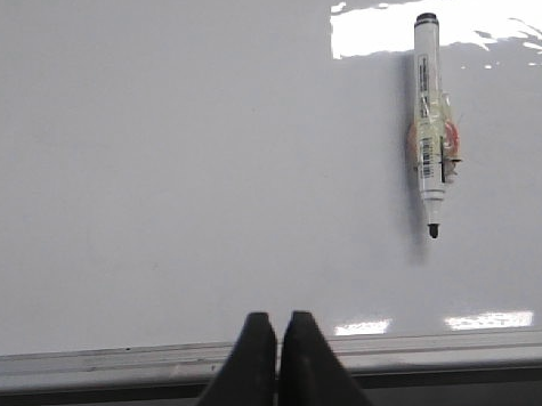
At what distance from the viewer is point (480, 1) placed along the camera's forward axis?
37.1 centimetres

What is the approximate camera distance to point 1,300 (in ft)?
1.10

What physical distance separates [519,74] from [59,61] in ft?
0.97

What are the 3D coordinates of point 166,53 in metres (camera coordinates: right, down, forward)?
(-0.069, -0.099, 0.370)

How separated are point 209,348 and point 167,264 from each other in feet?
0.18

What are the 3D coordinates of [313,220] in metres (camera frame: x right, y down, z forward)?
(0.026, 0.011, 0.339)

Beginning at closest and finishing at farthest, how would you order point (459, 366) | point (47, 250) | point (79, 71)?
1. point (459, 366)
2. point (47, 250)
3. point (79, 71)

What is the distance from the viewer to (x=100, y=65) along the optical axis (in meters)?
0.37

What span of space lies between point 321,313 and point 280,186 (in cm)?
8.0

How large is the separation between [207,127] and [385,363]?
6.98 inches

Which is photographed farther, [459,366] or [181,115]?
[181,115]

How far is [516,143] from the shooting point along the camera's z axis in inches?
13.63

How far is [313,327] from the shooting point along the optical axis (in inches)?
4.05

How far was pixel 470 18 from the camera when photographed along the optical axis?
0.37 m

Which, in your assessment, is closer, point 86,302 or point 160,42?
point 86,302

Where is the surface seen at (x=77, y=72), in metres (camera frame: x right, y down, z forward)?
(-0.126, -0.085, 0.369)

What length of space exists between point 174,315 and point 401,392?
0.451 feet

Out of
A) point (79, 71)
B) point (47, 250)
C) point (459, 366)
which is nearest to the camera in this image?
point (459, 366)

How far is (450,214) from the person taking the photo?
1.103 feet

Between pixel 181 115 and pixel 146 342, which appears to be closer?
pixel 146 342

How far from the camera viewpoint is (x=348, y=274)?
330 millimetres

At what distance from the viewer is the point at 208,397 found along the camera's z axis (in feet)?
0.27

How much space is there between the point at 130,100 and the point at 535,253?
265 millimetres
